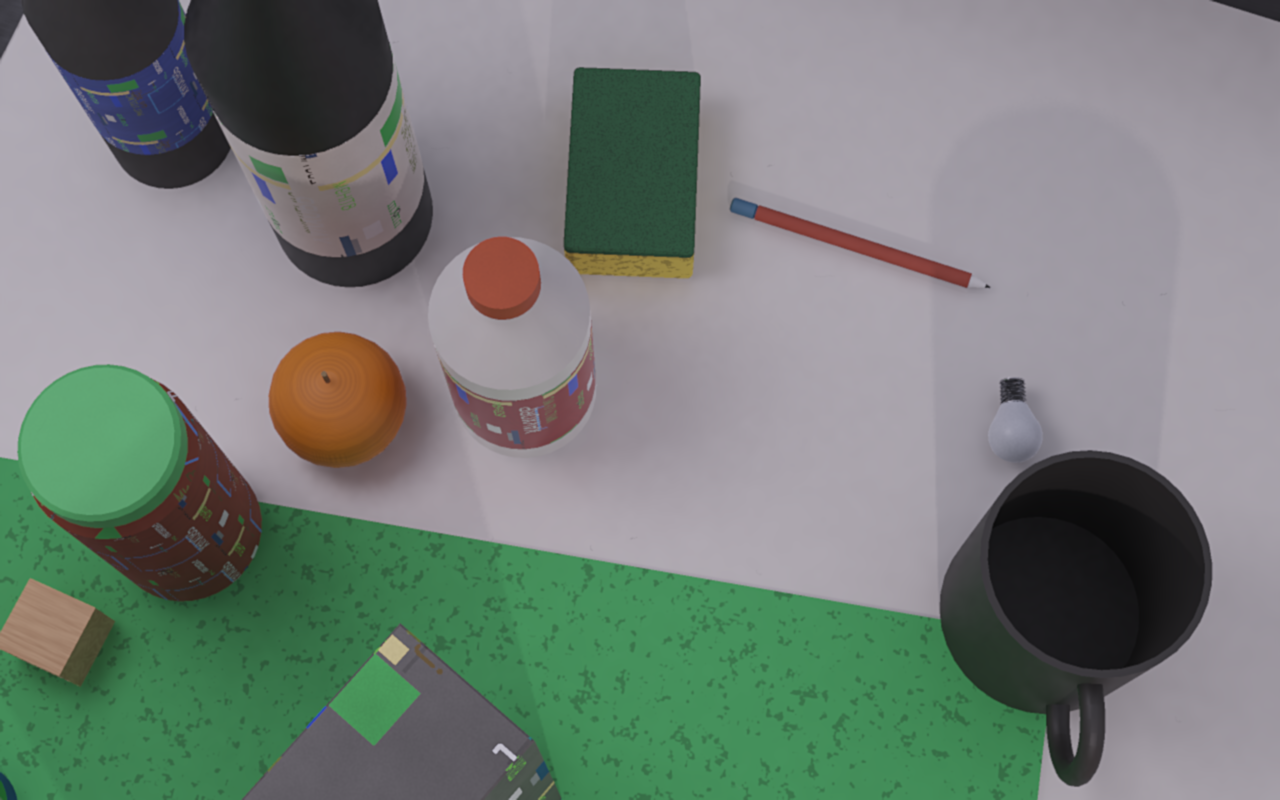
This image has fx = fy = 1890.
The distance from the camera to the bulb seen at <1014, 424> is 33.4 inches.
The jar seen at <139, 482> has a depth from the camera of 27.8 inches.
Between the bottle seen at <515, 345> and the pen seen at <855, 244>, the one closer to the camera is the bottle.
Measured from the camera, the surface at <511, 273> is 28.8 inches away.
